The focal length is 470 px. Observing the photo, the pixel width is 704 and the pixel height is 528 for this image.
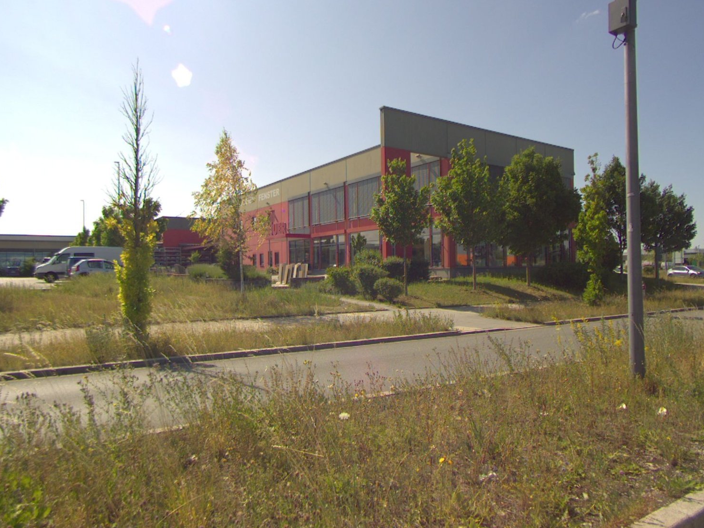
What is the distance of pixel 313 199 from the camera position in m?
50.4

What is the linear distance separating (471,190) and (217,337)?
18.9 m

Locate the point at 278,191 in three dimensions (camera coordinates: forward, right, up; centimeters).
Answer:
(5664, -902, 849)

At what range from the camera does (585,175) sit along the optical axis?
64.6 feet

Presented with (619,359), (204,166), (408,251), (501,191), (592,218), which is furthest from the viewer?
(408,251)

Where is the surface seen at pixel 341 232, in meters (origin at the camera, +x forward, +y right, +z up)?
(53.60, -1.28, 3.44)

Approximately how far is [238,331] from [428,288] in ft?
50.8

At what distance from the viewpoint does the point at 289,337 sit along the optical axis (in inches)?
390

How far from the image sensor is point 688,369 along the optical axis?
5155mm

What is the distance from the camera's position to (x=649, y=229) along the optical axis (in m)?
36.1

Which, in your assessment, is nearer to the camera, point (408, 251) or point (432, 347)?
point (432, 347)

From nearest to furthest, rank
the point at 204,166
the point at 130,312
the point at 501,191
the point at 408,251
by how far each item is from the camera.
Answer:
the point at 130,312 → the point at 204,166 → the point at 501,191 → the point at 408,251

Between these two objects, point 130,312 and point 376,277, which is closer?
point 130,312

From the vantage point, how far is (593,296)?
1984 cm

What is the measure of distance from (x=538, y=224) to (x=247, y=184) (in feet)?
57.7

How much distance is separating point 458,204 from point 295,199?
3083 centimetres

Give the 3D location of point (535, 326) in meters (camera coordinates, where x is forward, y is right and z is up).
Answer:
(13.37, 5.01, -1.66)

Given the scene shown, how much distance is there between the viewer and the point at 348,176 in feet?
148

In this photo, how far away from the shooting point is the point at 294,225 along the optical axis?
5354 centimetres

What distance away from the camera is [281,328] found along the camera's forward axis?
12.0m

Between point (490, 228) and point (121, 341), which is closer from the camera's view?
point (121, 341)

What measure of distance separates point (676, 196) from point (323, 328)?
4141 cm

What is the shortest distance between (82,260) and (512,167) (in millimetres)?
26279
